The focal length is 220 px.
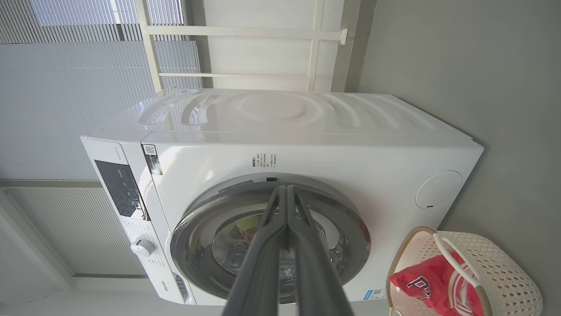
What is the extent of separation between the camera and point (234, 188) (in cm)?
39.4

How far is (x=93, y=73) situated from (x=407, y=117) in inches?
52.45

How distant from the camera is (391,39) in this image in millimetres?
725

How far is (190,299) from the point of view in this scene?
24.92 inches

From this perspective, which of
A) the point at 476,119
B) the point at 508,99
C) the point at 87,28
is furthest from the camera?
the point at 87,28

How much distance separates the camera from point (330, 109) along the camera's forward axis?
0.567m

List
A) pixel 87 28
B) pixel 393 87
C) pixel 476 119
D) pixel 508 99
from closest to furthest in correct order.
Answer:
pixel 508 99
pixel 476 119
pixel 393 87
pixel 87 28

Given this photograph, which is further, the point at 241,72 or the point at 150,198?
the point at 241,72

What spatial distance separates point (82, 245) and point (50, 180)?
0.557 meters

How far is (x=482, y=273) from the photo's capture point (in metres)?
0.326

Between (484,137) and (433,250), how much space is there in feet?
0.852

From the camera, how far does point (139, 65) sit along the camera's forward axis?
0.989 meters

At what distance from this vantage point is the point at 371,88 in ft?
2.774

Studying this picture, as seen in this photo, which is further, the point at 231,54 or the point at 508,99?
the point at 231,54

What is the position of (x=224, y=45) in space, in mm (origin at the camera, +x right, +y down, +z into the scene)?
(-264, -515, 993)

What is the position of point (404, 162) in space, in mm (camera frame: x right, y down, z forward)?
(235, 12, 407)

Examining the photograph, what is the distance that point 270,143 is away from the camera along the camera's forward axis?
391 mm

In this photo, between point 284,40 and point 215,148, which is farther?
point 284,40

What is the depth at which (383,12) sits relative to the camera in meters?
0.764

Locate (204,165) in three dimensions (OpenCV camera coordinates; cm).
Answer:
(-14.2, 1.7, 39.9)

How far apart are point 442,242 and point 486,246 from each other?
0.298 feet

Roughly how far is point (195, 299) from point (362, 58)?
3.498 ft

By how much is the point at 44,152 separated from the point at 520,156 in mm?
1956
